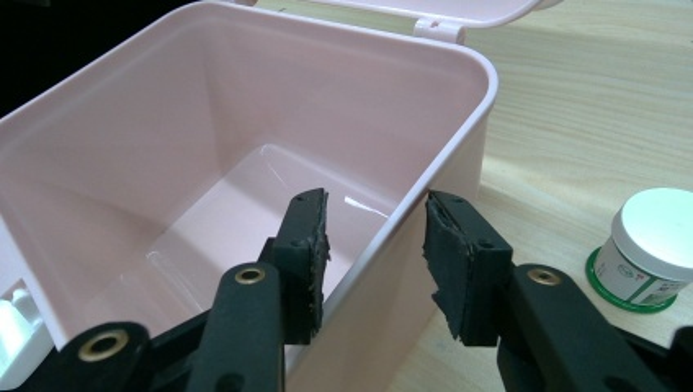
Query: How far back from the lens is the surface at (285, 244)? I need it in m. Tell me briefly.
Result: The depth of the surface at (285, 244) is 0.072 meters.
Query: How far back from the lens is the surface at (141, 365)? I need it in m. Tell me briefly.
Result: The depth of the surface at (141, 365) is 0.054 meters.
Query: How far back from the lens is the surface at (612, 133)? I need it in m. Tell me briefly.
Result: The depth of the surface at (612, 133) is 0.249 meters.
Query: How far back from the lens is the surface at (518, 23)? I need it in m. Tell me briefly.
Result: The depth of the surface at (518, 23) is 0.350 meters.
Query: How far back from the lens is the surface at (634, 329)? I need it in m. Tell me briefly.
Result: The depth of the surface at (634, 329) is 0.177 meters.
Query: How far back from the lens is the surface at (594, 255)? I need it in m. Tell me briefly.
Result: The depth of the surface at (594, 255) is 0.199 meters.
